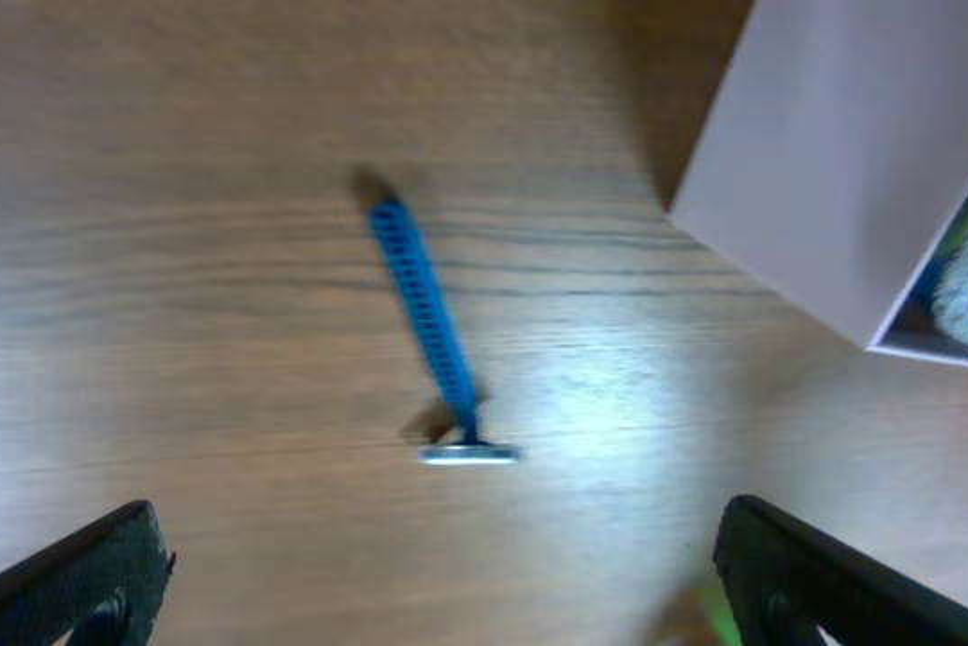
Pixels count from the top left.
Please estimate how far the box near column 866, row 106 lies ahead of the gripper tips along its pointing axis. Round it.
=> approx. 0.08 m
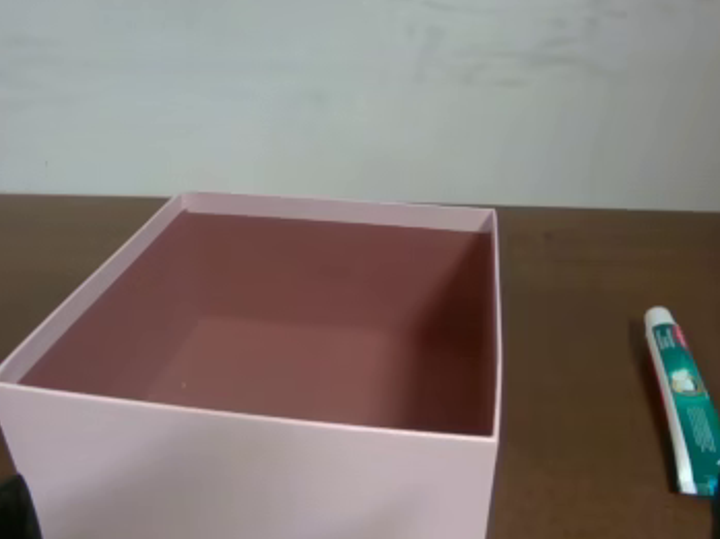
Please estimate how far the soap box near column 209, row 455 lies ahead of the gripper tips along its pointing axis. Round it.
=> approx. 0.12 m
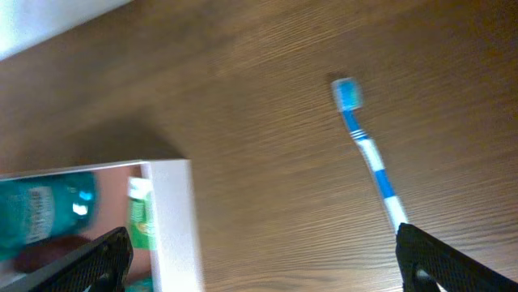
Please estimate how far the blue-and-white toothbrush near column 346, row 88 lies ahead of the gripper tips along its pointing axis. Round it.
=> approx. 0.23 m
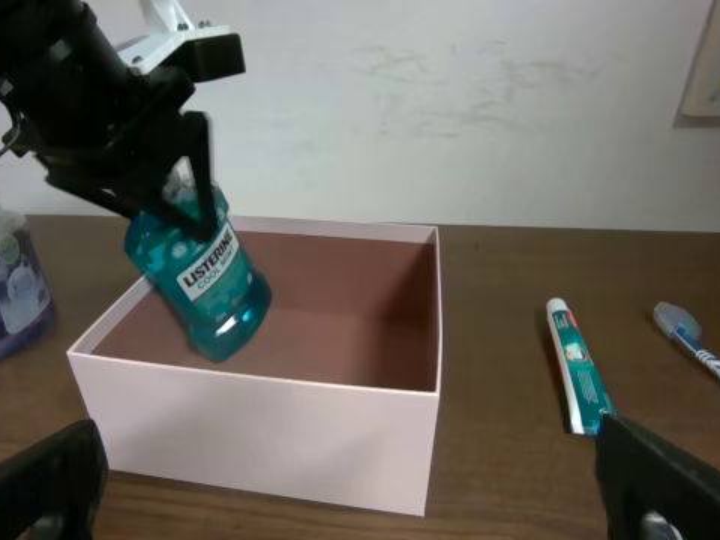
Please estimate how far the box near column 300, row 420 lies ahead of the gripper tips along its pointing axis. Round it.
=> approx. 0.11 m
